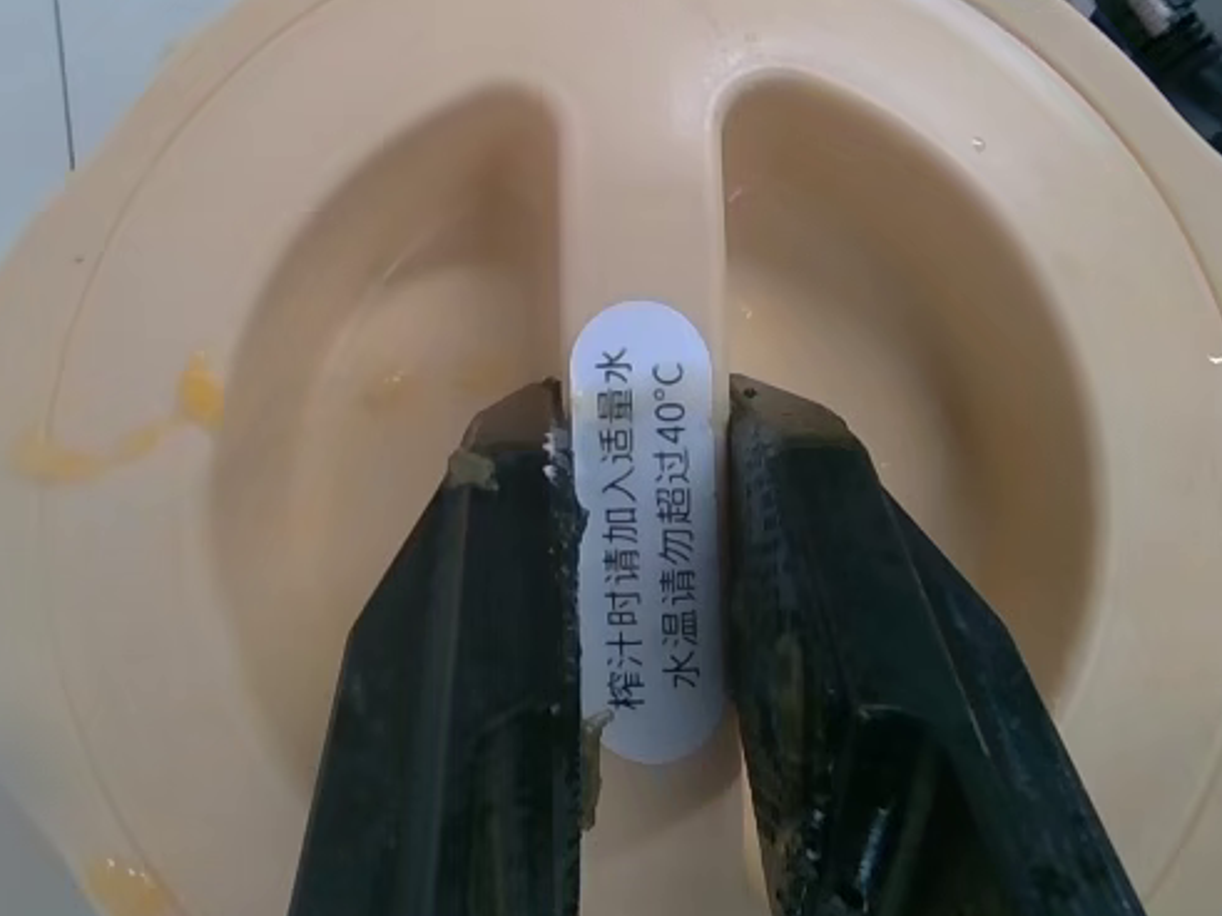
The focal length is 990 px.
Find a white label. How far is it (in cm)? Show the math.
Location: (638, 362)
Edges: (638, 302), (656, 762)
Size in pixels = √((656 − 638)² + (762 − 302)²) = 460 px
True size ≈ 4.1 cm
Distance = focal length × true size ÷ size in pixels = 990 × 4.1 ÷ 460 = 8.8 cm
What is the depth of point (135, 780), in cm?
9.2
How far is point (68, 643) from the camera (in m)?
0.09
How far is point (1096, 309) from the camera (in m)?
0.10
